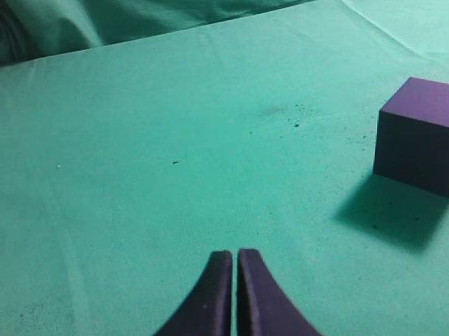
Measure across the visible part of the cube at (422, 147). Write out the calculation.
Physical size: about 8.2 cm
Opposite edges: (411, 185), (443, 83)
Apparent size = sqrt((443 - 411)^2 + (185 - 83)^2) = 107 px
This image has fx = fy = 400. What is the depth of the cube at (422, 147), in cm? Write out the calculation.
Distance = focal length * physical size / apparent size = 400 * 8.2 / 107 = 30.7 cm
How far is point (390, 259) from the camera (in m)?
0.27
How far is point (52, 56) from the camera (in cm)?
67.3
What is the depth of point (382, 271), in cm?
26.4
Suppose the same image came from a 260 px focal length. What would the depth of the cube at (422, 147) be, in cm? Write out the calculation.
Distance = focal length * physical size / apparent size = 260 * 8.2 / 107 = 19.9 cm
